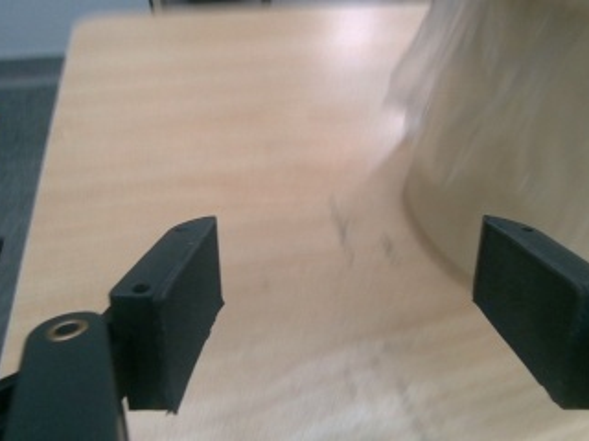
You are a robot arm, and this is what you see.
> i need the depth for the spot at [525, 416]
about 0.153 m
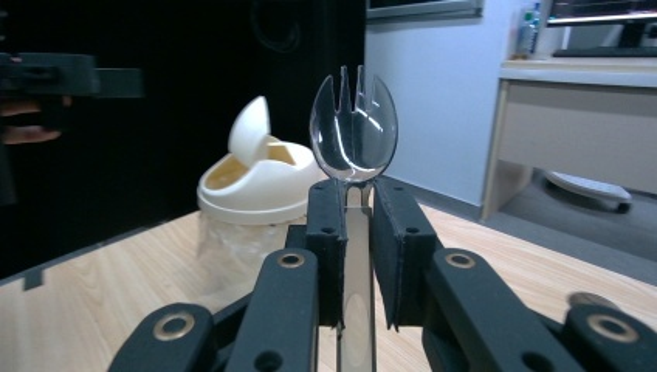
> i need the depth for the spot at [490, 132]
about 1.463 m
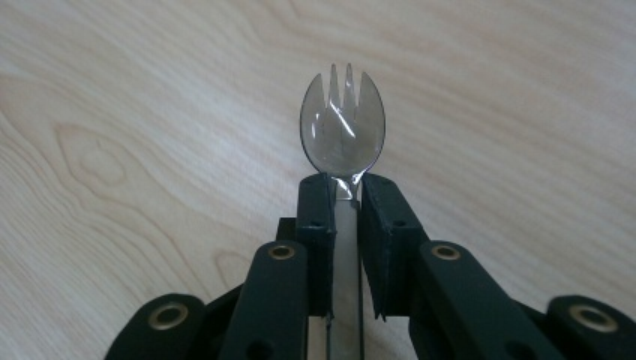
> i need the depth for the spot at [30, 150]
about 0.147 m
